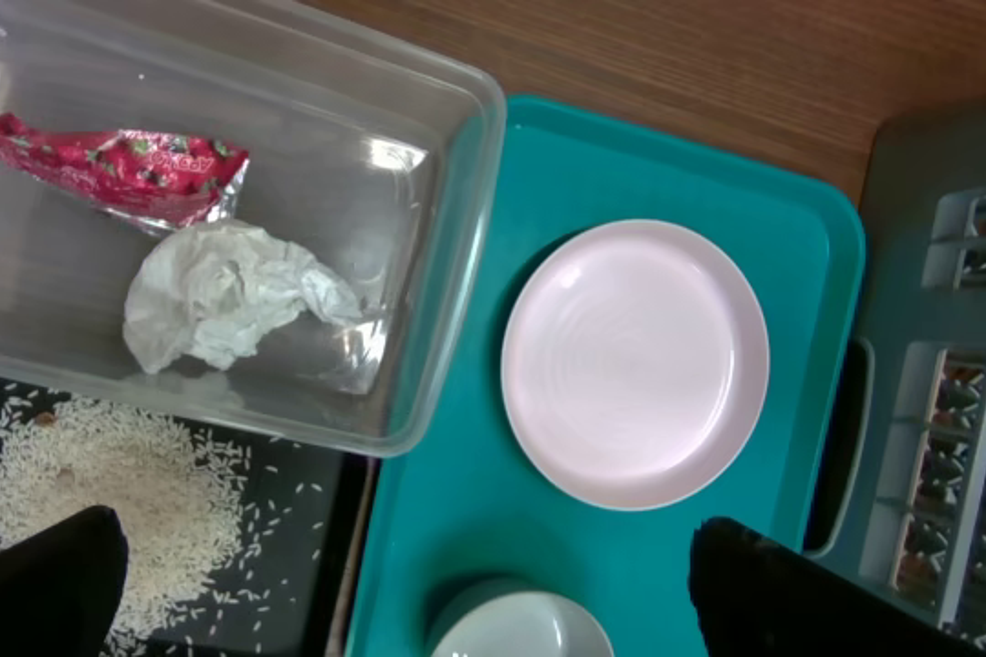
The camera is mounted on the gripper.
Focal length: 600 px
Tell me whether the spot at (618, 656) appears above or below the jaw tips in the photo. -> Below.
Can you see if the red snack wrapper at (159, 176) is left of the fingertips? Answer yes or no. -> Yes.
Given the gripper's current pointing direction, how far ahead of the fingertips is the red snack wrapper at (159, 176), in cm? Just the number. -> 26.0
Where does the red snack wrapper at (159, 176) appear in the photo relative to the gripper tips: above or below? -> Above.
